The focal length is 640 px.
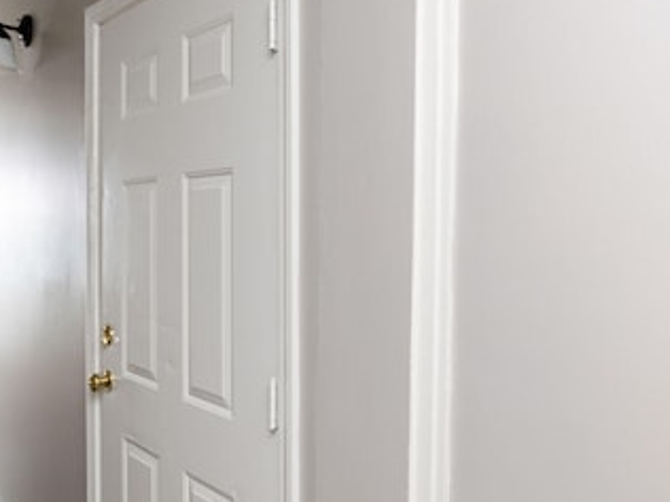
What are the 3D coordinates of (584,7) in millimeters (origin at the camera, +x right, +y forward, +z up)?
(316, 792, 310)

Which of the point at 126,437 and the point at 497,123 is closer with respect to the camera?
the point at 497,123

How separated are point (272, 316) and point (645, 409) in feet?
2.44

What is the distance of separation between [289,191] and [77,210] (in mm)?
1147

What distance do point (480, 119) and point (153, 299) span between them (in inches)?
42.2

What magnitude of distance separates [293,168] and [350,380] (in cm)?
41

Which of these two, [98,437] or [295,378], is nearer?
[295,378]

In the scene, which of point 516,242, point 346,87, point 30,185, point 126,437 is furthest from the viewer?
point 30,185

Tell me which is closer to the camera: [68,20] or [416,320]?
[416,320]

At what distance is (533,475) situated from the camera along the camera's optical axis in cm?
88

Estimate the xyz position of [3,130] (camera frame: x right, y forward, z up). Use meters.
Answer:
(-1.42, 2.72, 0.52)

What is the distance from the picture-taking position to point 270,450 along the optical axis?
1336 mm

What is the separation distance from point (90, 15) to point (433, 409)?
1.62 metres

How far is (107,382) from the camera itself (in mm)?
1878

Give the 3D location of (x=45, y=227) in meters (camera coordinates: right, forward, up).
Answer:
(-1.06, 2.34, 0.09)

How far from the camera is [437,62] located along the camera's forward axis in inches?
37.5

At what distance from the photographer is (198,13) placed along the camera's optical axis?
1.48 m

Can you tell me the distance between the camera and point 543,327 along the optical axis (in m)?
0.85

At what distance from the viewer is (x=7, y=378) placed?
271cm

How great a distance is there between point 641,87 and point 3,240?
269cm

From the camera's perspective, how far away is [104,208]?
6.22 feet

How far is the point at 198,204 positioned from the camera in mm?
1507

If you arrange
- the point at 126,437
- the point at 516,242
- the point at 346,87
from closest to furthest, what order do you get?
the point at 516,242
the point at 346,87
the point at 126,437
